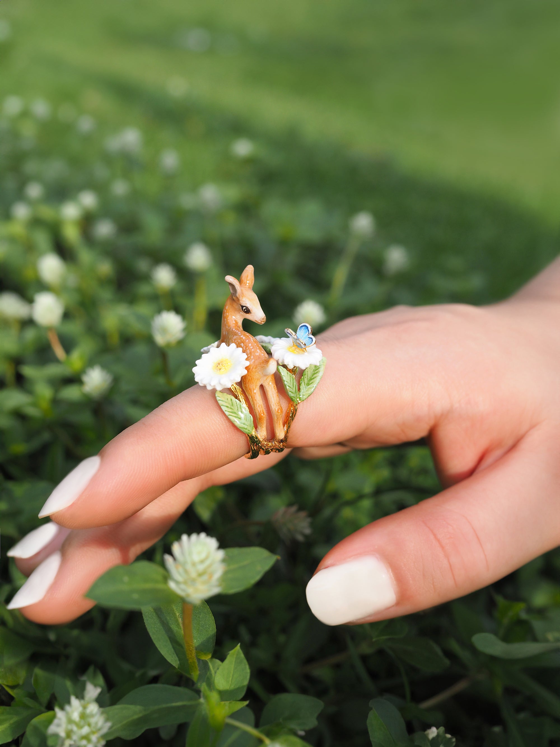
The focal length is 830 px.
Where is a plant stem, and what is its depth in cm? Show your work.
Location: (189, 640)
Edge pixels: (185, 602), (195, 681)
Apparent span = sqrt((195 - 185)^2 + (681 - 602)^2) = 80 px
Actual span: about 1.5 cm
Depth = focal length * actual span / apparent span = 830 * 1.5 / 80 = 15.6 cm
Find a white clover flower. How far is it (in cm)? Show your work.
Location: (196, 568)
Edge pixels: (196, 534), (196, 604)
Apparent span = 604 - 534 = 70 px
Actual span: about 1.2 cm
Depth = focal length * actual span / apparent span = 830 * 1.2 / 70 = 14.2 cm
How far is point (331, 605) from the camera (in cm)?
17.2
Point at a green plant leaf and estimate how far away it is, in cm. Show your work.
Location: (133, 586)
Edge pixels: (88, 591), (167, 585)
Apparent span = sqrt((167 - 88)^2 + (591 - 585)^2) = 79 px
Actual span: about 1.4 cm
Depth = focal length * actual span / apparent span = 830 * 1.4 / 79 = 14.7 cm
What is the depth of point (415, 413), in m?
0.202
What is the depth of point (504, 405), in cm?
19.7
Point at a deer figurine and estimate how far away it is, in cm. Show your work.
Location: (252, 351)
Edge pixels: (230, 275), (276, 439)
Apparent span = sqrt((276 - 230)^2 + (439 - 275)^2) = 170 px
Actual span: about 3.6 cm
Depth = focal length * actual span / apparent span = 830 * 3.6 / 170 = 17.6 cm
